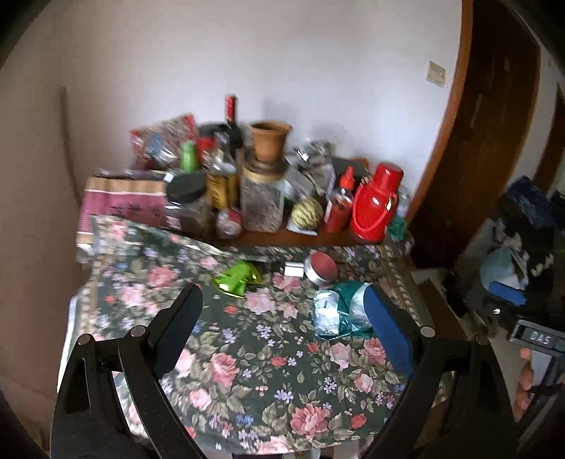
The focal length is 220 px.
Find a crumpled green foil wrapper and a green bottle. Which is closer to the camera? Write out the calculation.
Crumpled green foil wrapper: at (238, 280), depth: about 38.4 cm
Green bottle: at (188, 157), depth: about 53.0 cm
Compare the depths: 38.4 < 53.0
Answer: crumpled green foil wrapper
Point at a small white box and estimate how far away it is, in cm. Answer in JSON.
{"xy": [293, 270], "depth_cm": 41.4}
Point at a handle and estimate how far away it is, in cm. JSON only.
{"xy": [369, 234], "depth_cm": 48.1}
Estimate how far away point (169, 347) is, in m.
0.07
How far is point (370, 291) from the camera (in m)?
0.10
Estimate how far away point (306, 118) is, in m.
0.64
